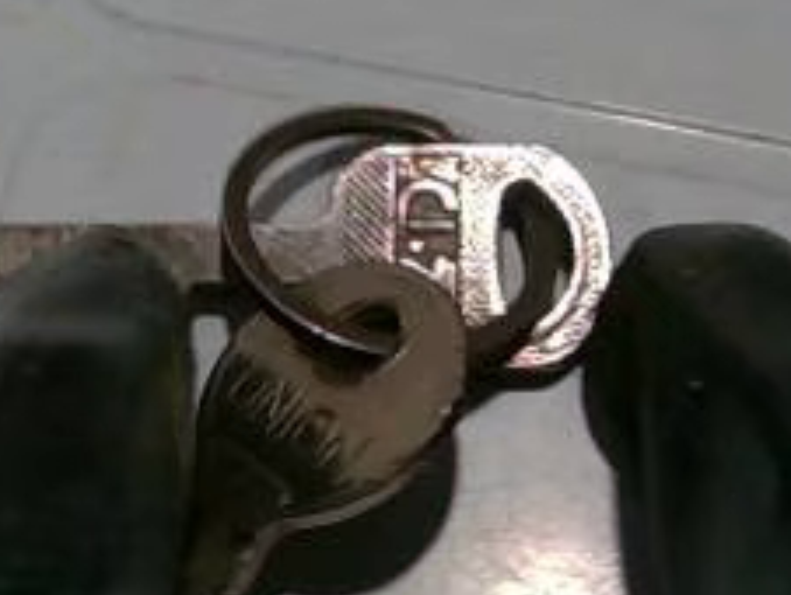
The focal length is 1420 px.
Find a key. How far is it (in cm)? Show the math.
Position in the image: (309, 439)
Edge pixels: (231, 339), (352, 515)
Size in the image = √((352 − 231)² + (515 − 339)²) = 214 px
Actual size ≈ 1.5 cm
Depth = focal length × actual size ÷ size in the image = 1420 × 1.5 ÷ 214 = 10.0 cm
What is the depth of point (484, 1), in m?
0.127
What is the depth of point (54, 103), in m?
0.124
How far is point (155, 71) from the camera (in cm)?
12.5
